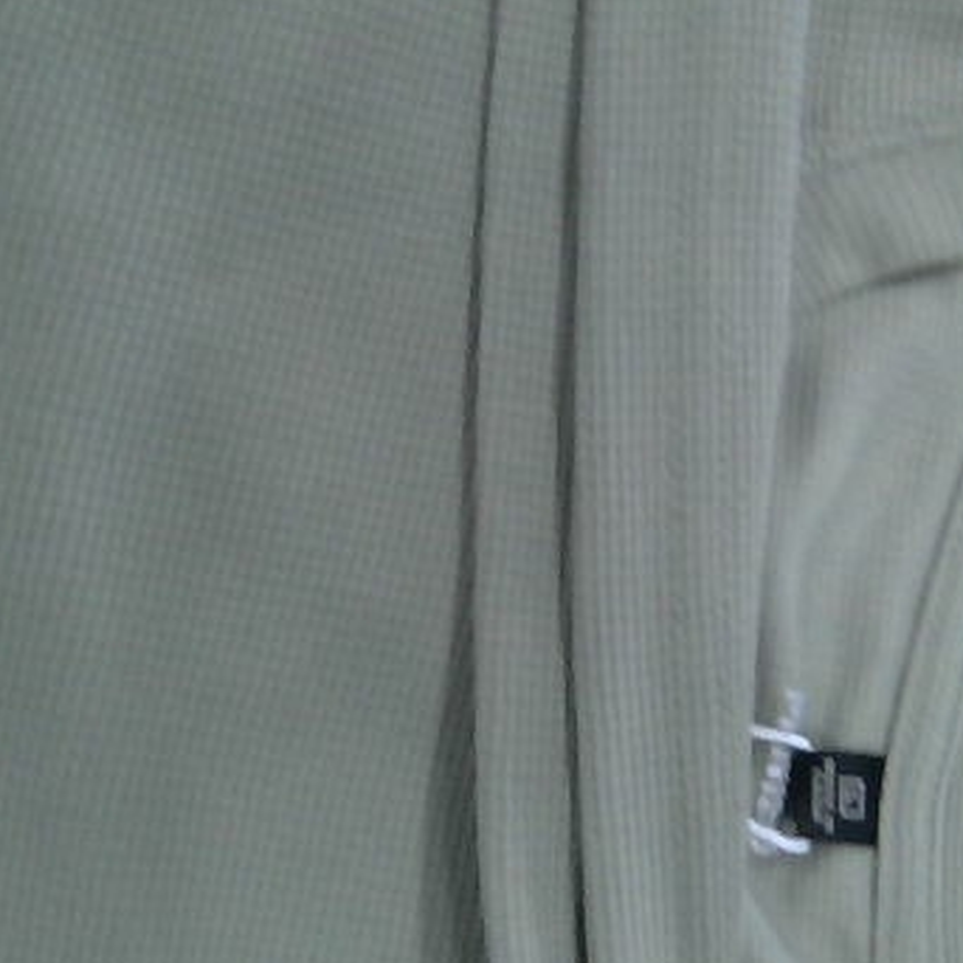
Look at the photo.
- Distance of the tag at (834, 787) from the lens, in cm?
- Approximately 20.0 cm.
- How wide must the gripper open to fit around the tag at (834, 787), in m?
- Approximately 0.015 m.
